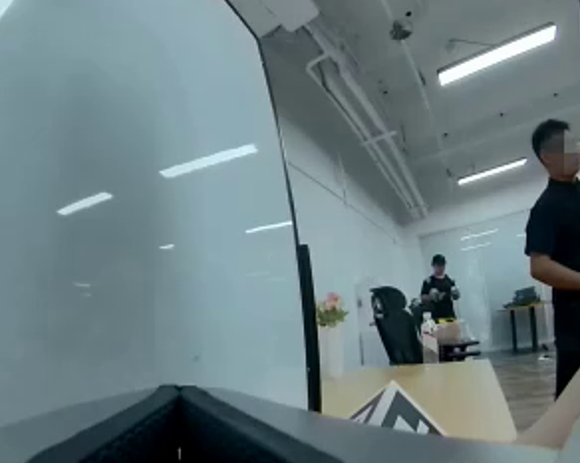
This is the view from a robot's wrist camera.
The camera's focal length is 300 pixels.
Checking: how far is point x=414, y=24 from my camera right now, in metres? approximately 2.89m
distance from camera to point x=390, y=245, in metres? approximately 4.72m
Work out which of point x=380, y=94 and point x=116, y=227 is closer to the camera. point x=116, y=227
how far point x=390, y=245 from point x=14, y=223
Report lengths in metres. approximately 4.89m
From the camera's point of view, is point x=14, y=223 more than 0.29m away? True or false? false
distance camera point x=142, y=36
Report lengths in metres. approximately 0.28m
